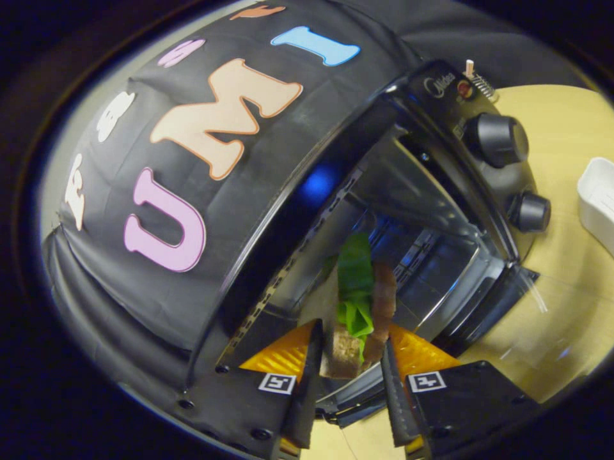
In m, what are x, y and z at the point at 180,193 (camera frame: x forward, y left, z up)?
(0.492, 0.354, 0.115)

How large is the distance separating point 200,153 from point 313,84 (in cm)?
36.5

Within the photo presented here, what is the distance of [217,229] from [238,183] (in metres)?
0.149

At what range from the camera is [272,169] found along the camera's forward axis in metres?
0.509

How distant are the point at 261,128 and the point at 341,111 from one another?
215 mm

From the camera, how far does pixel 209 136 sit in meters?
0.454

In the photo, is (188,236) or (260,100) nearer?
(260,100)

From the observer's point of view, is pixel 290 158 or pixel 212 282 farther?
pixel 212 282

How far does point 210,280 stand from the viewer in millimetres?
581

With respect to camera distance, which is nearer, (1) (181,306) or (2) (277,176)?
(2) (277,176)

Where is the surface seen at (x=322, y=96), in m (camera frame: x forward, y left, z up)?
(0.461, -0.017, 0.418)

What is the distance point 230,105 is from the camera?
17.20 inches

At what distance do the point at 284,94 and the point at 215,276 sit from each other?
61.5 cm

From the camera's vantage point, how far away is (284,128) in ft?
1.576

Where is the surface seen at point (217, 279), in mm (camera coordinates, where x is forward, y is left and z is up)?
(584, 281, -165)

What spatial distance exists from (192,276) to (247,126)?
508mm

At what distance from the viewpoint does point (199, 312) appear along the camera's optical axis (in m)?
0.604

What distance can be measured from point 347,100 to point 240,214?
455 mm

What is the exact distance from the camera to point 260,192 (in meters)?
0.523

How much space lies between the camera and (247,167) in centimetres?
49.9

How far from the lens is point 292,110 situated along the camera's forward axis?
46.7cm
